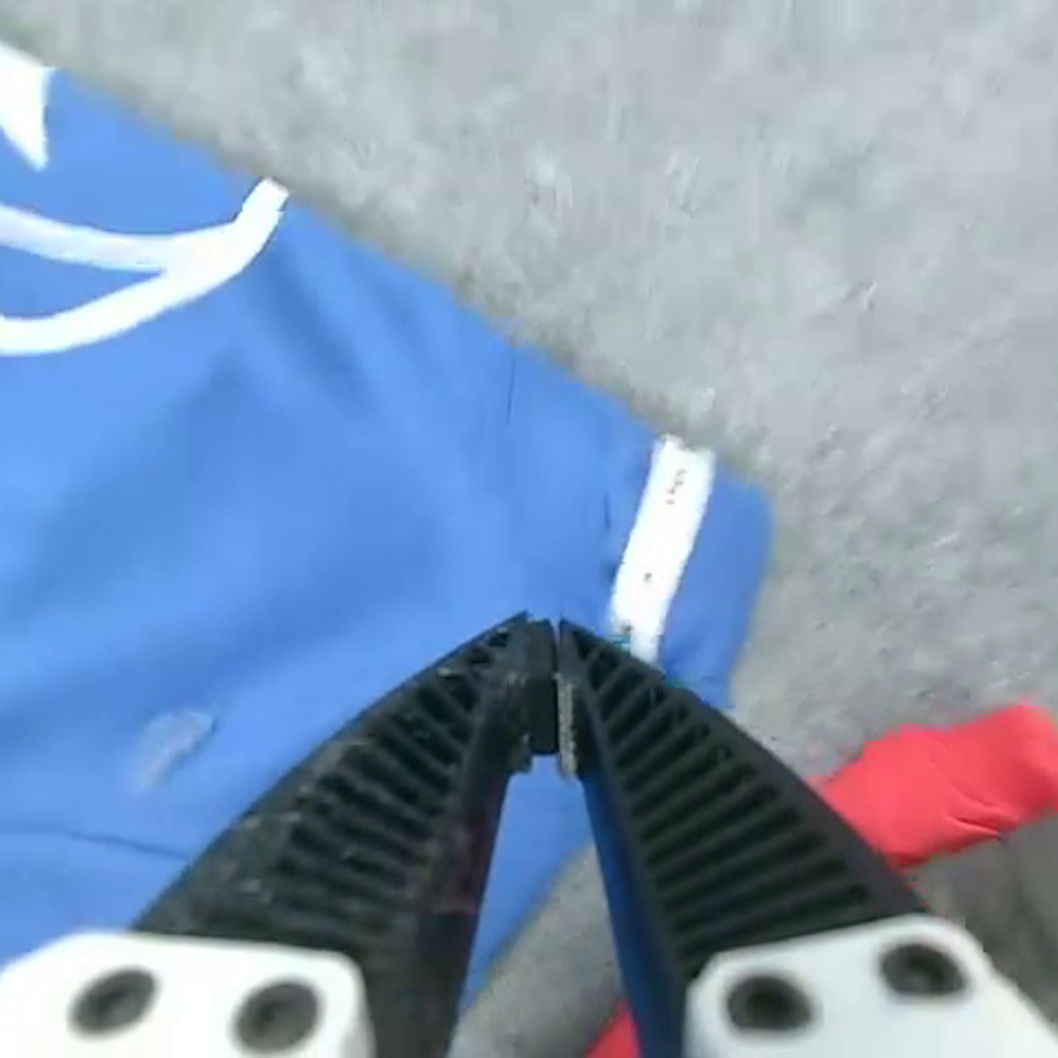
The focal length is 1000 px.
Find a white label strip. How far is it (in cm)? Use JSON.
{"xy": [657, 541], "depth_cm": 21.1}
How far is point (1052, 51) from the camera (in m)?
0.22
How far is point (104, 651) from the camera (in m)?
0.20
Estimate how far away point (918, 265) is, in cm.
22.2
